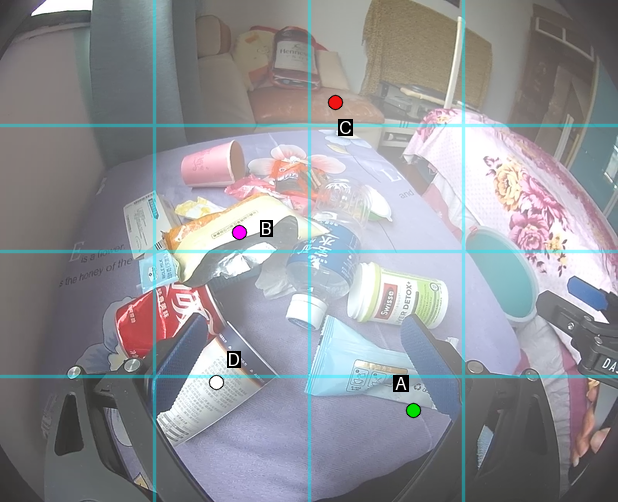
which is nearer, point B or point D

point D

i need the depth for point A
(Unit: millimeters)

roughly 161 mm

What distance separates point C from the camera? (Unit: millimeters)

roughly 970 mm

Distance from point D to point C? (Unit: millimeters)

roughly 1178 mm

